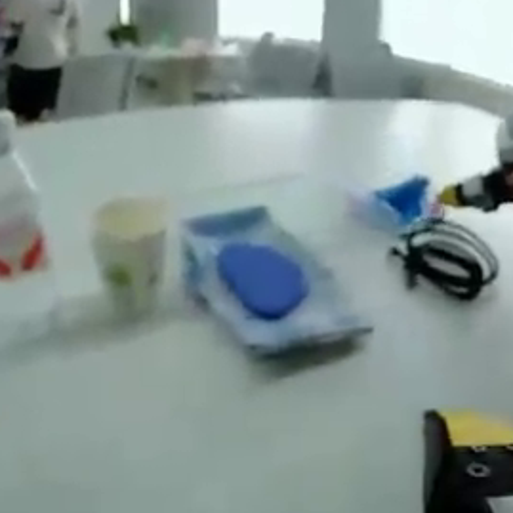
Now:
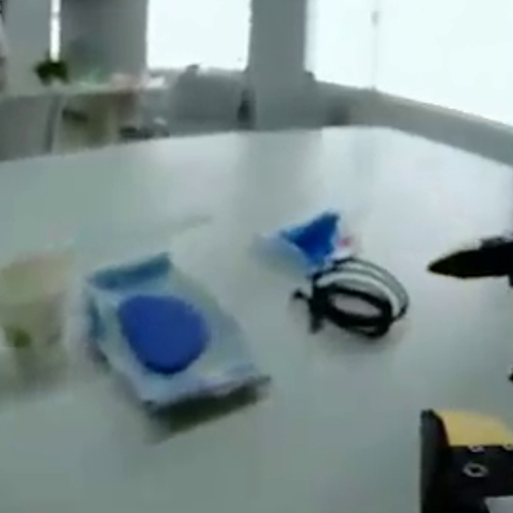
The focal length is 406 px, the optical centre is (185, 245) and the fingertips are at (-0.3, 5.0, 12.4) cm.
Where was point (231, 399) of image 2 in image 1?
[334, 348]
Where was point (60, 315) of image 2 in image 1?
[159, 258]
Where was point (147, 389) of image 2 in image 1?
[251, 334]
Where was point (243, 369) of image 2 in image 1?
[344, 319]
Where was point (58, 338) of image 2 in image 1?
[156, 280]
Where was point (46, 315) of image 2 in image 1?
[146, 256]
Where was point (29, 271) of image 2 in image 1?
[129, 211]
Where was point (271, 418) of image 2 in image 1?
[373, 368]
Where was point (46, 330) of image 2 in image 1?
[146, 271]
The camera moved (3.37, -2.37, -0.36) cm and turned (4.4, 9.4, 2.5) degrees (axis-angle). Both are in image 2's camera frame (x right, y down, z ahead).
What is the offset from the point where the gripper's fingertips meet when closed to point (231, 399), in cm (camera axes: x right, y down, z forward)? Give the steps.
In image 1: (334, 348)
Lens distortion: too large to triangulate
Estimated depth ≈ 30.4 cm
Right of the camera ≈ 3.6 cm
Down from the camera ≈ 12.2 cm
From the fingertips = (right, down, depth) - fingertips = (3.6, 12.2, 30.4) - (-0.3, 5.0, 12.4) = (3.9, 7.2, 18.0) cm
Between the fingers? no
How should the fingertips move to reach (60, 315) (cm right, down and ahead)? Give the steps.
In image 1: (159, 258)
Lens distortion: too large to triangulate
Estimated depth ≈ 31.1 cm
Right of the camera ≈ -10.1 cm
Down from the camera ≈ 5.6 cm
From the fingertips = (right, down, depth) - fingertips = (-10.1, 5.6, 31.1) - (-0.3, 5.0, 12.4) = (-9.8, 0.6, 18.7) cm
Between the fingers? no
